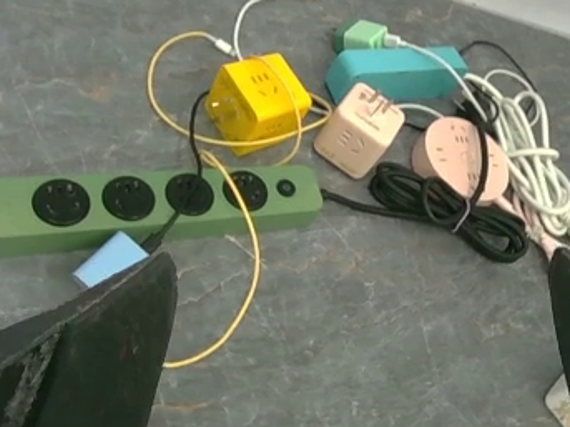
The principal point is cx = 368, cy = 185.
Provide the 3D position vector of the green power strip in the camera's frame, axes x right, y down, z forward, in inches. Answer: (-7.9, 0.6, 17.6)
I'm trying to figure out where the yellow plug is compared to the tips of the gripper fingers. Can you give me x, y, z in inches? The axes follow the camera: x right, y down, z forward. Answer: (-3.7, -3.3, 14.9)
